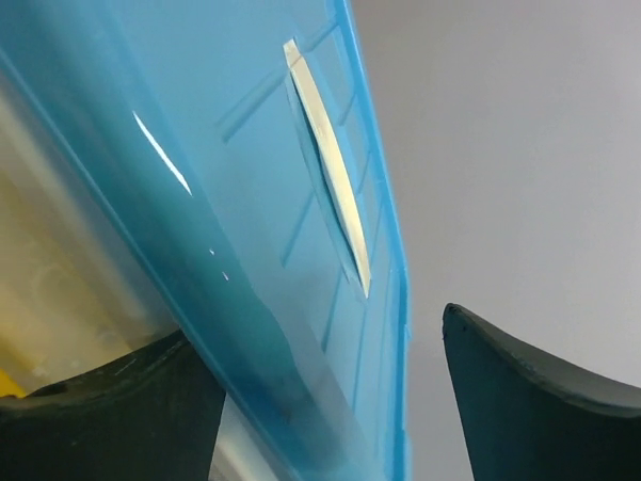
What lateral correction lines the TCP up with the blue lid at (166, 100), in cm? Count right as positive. -3.4
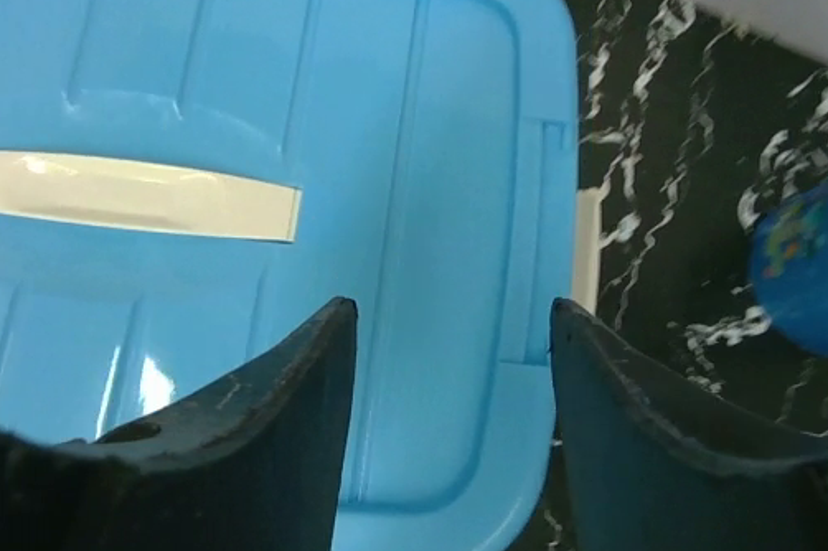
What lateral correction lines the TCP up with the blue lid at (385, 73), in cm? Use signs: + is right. -2.9
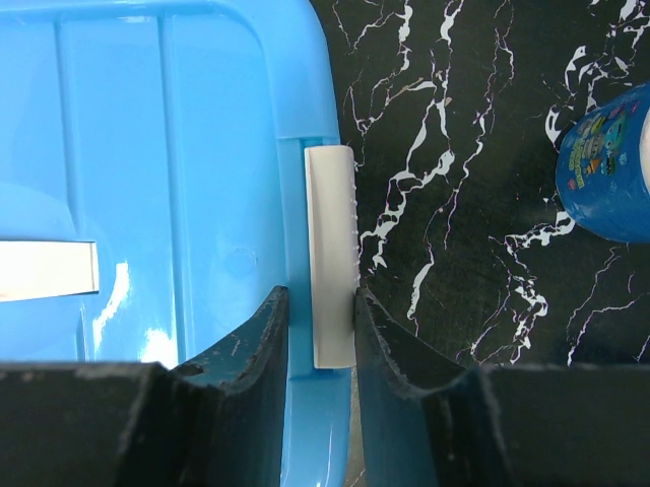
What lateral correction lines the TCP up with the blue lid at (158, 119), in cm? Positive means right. -6.4
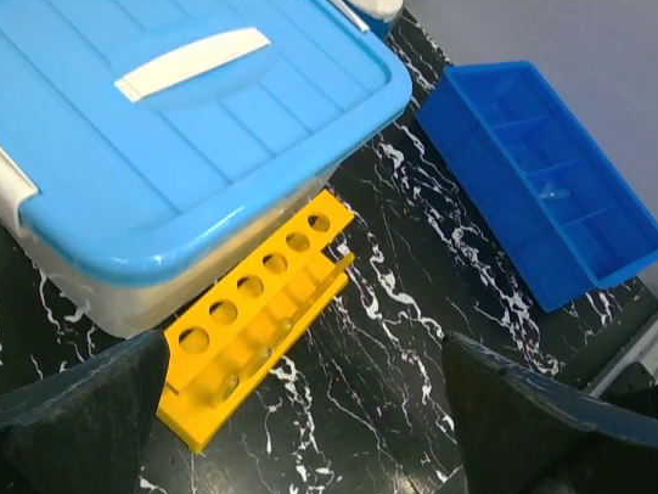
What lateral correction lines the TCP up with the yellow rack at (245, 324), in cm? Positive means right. -4.6
